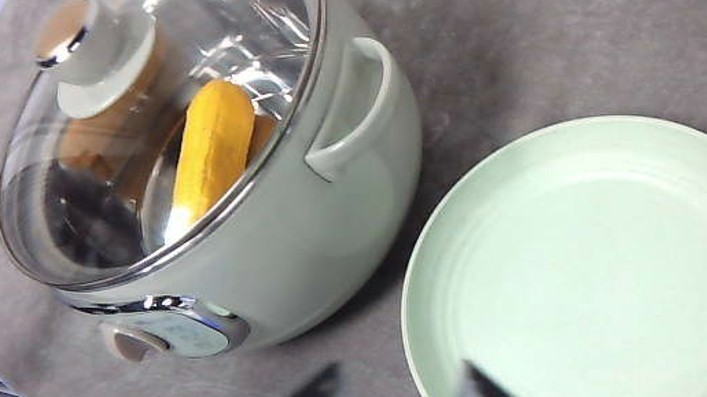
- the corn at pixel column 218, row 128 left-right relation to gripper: left
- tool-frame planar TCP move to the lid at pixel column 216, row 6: 12.6 cm to the left, then 7.9 cm up
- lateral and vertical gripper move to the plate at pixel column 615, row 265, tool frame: 11.5 cm to the right, then 5.2 cm down
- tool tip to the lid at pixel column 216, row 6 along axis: 34.1 cm
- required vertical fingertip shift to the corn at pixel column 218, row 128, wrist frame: 0.4 cm up
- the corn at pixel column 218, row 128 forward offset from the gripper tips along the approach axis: 29.7 cm
